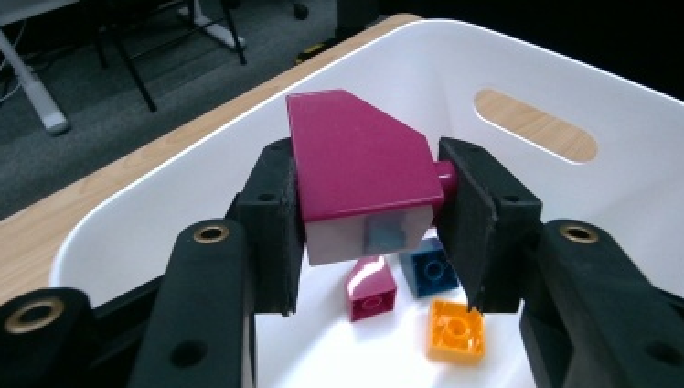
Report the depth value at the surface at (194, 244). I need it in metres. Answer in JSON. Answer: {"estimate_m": 0.071}
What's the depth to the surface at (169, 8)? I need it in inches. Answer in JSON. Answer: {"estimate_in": 80.7}
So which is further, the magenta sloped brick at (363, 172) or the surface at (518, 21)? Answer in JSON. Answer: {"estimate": "surface at (518, 21)"}
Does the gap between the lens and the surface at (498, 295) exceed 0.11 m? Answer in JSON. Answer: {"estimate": false}
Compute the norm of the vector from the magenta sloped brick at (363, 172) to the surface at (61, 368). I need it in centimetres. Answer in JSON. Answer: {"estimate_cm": 6.8}
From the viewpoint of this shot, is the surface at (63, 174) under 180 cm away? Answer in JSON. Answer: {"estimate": true}
